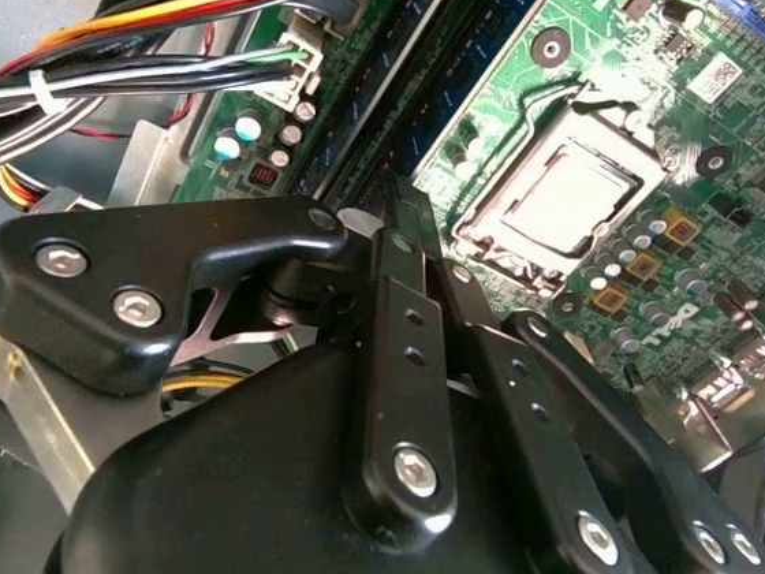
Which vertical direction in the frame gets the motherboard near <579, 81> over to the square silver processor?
down
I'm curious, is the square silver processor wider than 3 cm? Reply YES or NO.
YES
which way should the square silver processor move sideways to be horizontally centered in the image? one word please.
left
